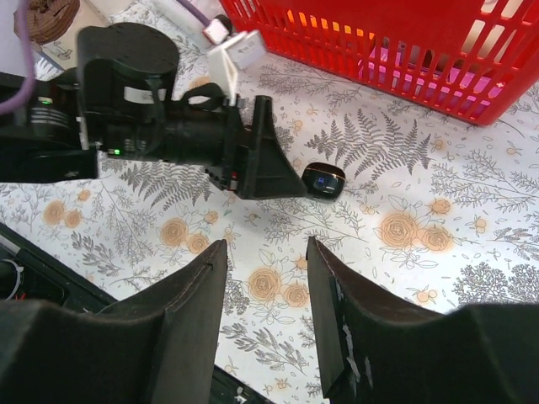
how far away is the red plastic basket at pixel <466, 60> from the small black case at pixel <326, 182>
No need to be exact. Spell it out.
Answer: Seven inches.
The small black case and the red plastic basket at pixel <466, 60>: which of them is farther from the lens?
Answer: The small black case.
